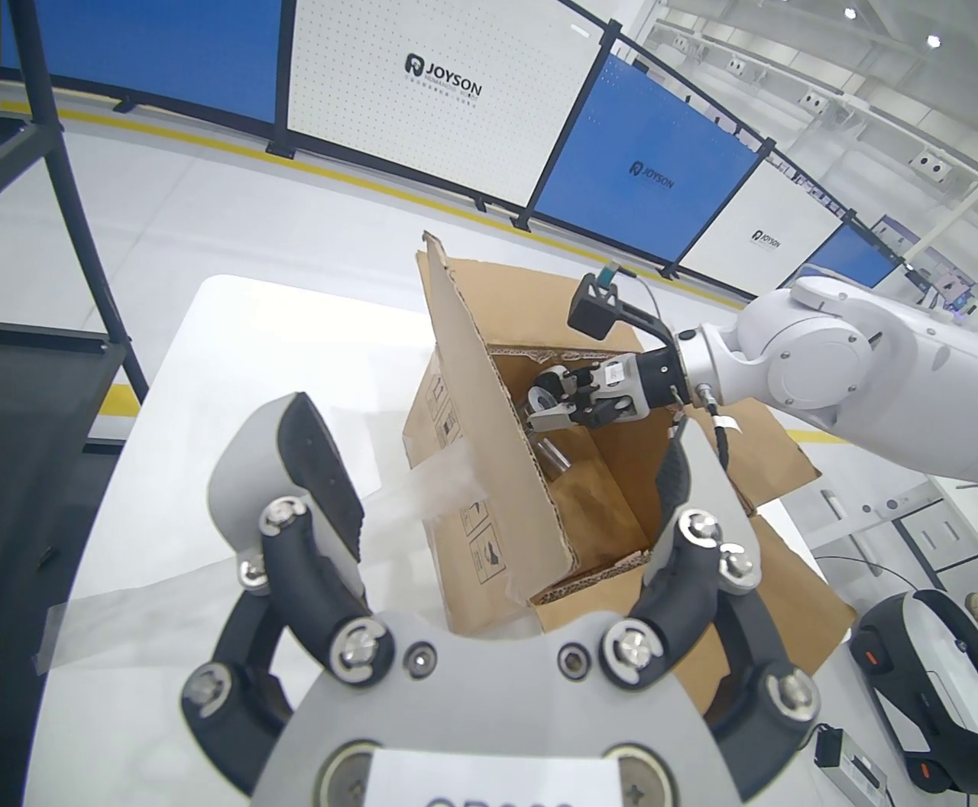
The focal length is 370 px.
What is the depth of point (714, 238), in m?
2.878
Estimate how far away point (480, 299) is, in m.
0.400
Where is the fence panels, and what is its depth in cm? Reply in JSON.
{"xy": [429, 83], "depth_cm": 178.0}
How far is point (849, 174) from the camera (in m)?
3.443
